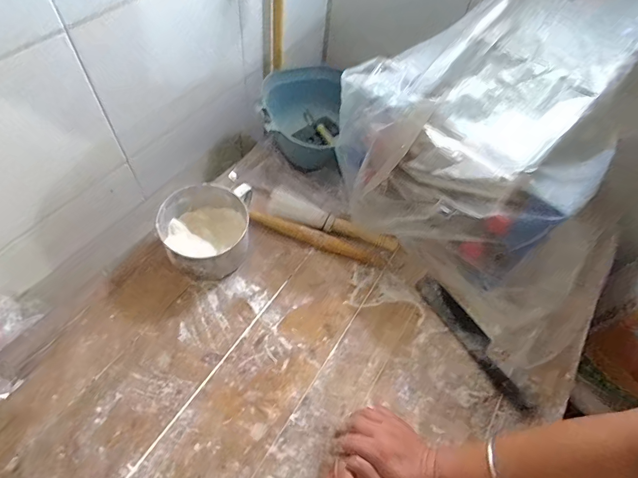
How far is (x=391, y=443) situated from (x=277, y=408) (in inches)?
6.97

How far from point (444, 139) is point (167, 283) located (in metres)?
0.510

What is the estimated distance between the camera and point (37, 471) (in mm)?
496

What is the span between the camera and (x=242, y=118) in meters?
0.922

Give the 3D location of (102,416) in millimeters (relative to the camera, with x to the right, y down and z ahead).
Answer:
(-304, 249, 538)

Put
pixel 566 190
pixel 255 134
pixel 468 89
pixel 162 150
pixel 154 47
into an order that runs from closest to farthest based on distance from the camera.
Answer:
pixel 566 190, pixel 468 89, pixel 154 47, pixel 162 150, pixel 255 134

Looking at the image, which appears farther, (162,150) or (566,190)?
(162,150)

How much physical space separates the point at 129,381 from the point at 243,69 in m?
0.658

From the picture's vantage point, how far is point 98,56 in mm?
564

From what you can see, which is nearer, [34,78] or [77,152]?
[34,78]

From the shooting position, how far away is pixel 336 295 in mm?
665

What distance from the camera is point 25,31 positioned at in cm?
46.8

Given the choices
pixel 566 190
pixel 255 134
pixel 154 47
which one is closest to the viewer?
pixel 566 190

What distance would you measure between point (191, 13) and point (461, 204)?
588 mm

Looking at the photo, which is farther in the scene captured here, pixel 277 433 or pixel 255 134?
pixel 255 134

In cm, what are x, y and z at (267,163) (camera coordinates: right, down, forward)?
(-10.7, -15.8, 79.6)

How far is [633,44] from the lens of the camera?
56.3 cm

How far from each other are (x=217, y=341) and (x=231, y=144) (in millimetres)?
506

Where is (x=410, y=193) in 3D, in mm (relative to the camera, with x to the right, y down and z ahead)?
(144, -72, 604)

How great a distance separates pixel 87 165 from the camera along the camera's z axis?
63.9cm

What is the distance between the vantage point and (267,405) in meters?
0.561

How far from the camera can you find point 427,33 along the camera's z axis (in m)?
1.082

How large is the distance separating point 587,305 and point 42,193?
36.33 inches
